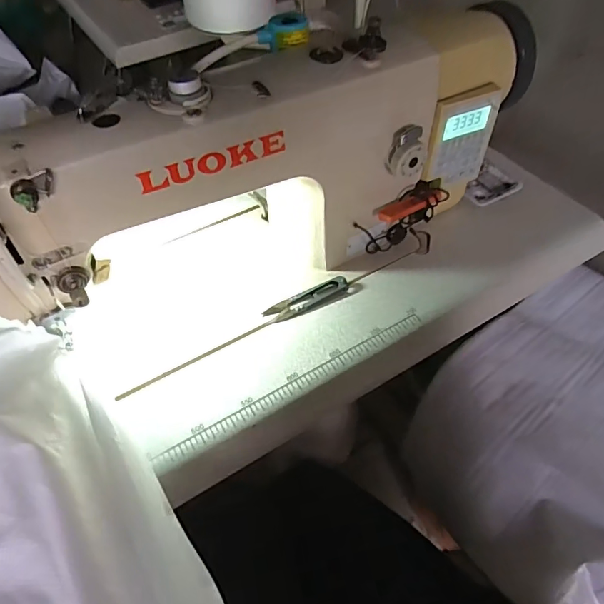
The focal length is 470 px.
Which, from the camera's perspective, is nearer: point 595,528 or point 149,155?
point 149,155

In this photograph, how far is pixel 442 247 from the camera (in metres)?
0.58

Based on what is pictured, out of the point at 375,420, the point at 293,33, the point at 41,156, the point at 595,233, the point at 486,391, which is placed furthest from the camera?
the point at 375,420

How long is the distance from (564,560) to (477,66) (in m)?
0.56

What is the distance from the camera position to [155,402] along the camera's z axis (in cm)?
44.5

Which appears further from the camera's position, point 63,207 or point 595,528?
point 595,528

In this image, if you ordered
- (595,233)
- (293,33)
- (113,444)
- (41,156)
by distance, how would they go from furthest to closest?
(595,233), (293,33), (113,444), (41,156)

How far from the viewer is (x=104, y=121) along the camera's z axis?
1.189 feet

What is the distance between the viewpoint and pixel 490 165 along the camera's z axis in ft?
2.26

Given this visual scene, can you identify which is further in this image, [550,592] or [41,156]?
[550,592]

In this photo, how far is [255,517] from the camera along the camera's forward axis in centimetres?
61.3

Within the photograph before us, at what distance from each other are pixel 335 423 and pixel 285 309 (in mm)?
232

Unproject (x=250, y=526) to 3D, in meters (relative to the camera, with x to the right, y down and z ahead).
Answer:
(-0.065, 0.287, 0.606)

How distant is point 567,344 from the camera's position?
2.413ft

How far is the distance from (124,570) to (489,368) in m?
0.56

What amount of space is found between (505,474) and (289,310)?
0.36 metres

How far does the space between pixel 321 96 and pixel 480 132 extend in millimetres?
215

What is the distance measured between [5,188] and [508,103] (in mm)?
509

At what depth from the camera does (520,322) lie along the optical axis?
75.5cm

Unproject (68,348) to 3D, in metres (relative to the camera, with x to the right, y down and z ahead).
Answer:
(-0.244, 0.048, 0.497)

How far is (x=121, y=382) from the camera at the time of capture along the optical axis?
1.529 feet

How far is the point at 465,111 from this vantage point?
0.49 meters

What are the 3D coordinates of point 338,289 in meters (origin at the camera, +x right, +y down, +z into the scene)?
(0.041, -0.014, 0.540)
